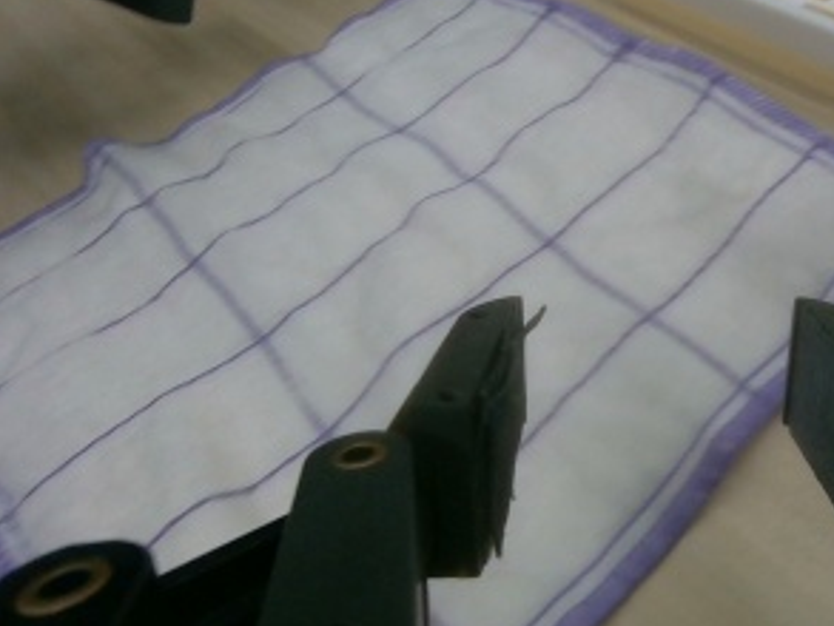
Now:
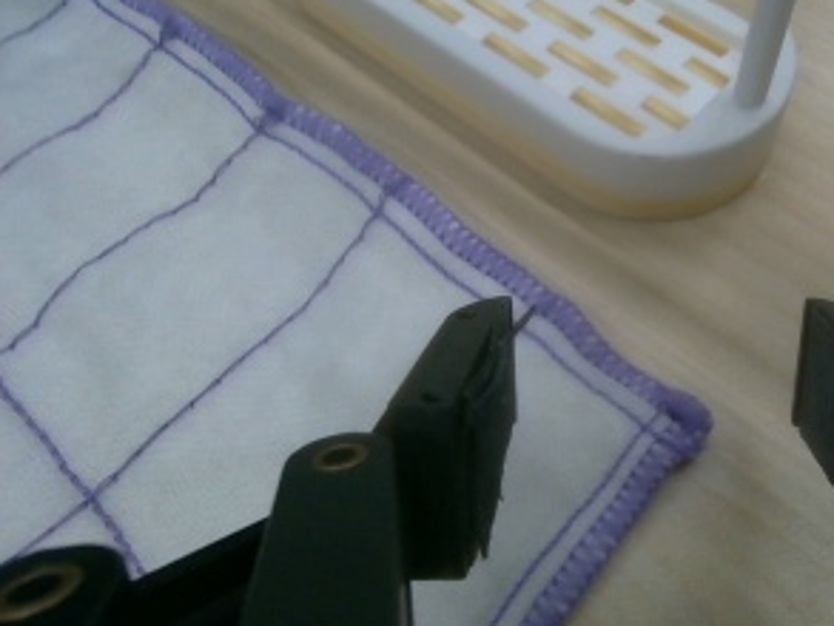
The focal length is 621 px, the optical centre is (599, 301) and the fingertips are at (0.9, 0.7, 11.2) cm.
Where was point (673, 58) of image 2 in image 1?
out of view
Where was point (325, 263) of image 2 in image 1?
[672, 125]
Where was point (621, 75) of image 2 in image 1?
out of view
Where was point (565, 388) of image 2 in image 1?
out of view
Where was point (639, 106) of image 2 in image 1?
out of view
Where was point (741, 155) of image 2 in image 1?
out of view
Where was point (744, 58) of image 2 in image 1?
out of view
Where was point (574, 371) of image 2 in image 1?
out of view
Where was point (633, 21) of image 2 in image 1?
out of view
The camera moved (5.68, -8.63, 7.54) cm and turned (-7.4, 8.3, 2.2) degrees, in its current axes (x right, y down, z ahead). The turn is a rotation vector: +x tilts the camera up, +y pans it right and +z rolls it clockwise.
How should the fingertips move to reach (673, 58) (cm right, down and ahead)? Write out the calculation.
Match in image 1: out of view, so can't triangulate
Estimated depth ≈ 16.1 cm
Right of the camera = (x − centre x) × depth / focal length = (673 − 599) × 16.1 / 621 = 1.9 cm
Down from the camera = (y − centre y) × depth / focal length = (58 − 301) × 16.1 / 621 = -6.3 cm
From the fingertips = (right, down, depth) − fingertips = (1.9, -6.3, 16.1) − (0.9, 0.7, 11.2) = (1.0, -7.0, 4.9) cm
Would closing now pinch that exact spot? no
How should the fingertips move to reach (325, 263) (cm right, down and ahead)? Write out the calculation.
Match in image 1: (672, 125)
Lens distortion: small
With the camera's turn undone = (672, 125) rotated by (7.4, -8.3, -2.2) degrees = (574, 35)
Disparity in x = 574 − 325 = 249 px
Pixels from centre = 574 − 599 = -25 px
Depth = (focal length × move right − pixels from centre × move ahead) / disparity = (621 × 5.68 − (-25) × 7.54) / 249 = (3527.28 − (-188.5)) / 249 = 3715.78 / 249 = 14.9 cm
Right of the camera = (x − centre x) × depth / focal length = (325 − 599) × 14.9 / 621 = -6.6 cm
Down from the camera = (y − centre y) × depth / focal length = (263 − 301) × 14.9 / 621 = -0.9 cm
From the fingertips = (right, down, depth) − fingertips = (-6.6, -0.9, 14.9) − (0.9, 0.7, 11.2) = (-7.5, -1.6, 3.7) cm
Would closing now pinch that exact spot? no
